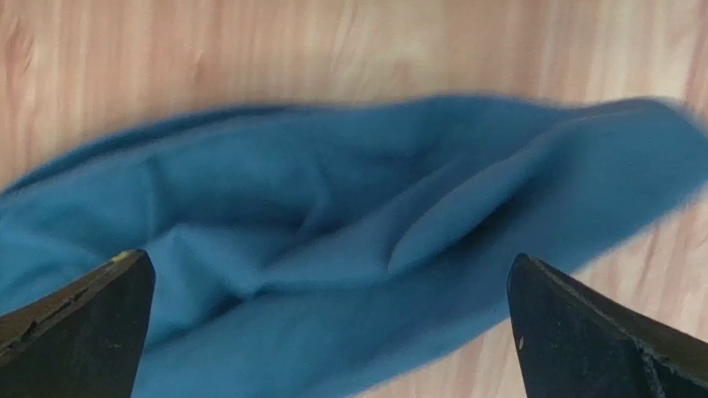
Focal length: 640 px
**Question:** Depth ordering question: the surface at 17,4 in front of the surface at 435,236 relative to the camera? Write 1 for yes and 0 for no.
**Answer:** 0

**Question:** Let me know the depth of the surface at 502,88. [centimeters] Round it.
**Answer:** 24 cm or so.

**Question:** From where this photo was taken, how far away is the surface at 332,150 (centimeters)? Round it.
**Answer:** It's about 26 cm away.

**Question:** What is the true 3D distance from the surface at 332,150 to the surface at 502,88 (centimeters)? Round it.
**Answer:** It comes to 7 cm.

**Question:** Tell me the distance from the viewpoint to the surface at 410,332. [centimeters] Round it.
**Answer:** 25 cm or so.

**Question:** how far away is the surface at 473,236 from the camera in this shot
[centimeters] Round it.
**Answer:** 25 cm.

